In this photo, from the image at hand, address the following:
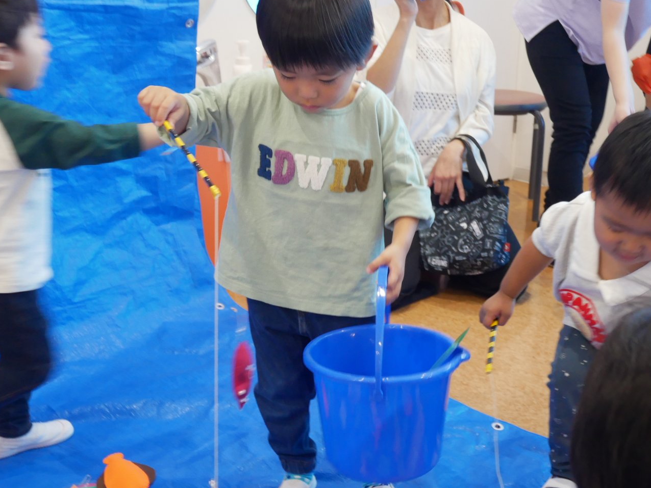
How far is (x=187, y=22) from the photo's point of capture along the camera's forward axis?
2015mm

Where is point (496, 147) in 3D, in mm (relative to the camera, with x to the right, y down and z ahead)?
(804, -455, 3556)

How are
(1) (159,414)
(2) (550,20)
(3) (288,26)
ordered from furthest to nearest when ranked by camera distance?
(2) (550,20)
(1) (159,414)
(3) (288,26)

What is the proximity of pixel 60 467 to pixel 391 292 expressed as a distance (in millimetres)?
725

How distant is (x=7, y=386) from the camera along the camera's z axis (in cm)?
122

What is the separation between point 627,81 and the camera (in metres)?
1.70

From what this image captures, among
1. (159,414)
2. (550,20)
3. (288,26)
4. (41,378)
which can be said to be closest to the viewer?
(288,26)

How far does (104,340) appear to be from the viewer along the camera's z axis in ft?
6.06

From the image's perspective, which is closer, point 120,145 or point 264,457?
point 120,145

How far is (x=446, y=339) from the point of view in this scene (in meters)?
1.15

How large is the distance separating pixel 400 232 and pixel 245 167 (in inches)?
10.6

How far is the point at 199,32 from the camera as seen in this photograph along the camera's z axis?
7.19ft

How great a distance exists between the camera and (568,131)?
2.18 m

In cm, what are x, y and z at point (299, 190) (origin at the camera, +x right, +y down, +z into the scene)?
(-4, -8, 116)

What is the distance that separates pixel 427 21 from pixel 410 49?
13 centimetres

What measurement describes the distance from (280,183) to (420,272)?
45.1 inches

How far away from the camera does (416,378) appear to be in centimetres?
101

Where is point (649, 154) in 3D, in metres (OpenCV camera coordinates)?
(0.43, -0.12, 1.00)

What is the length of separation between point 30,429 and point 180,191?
33.4 inches

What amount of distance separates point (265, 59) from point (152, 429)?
3.75 feet

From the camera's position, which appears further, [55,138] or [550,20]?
[550,20]

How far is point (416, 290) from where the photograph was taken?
7.38 ft

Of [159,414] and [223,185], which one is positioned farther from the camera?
[223,185]
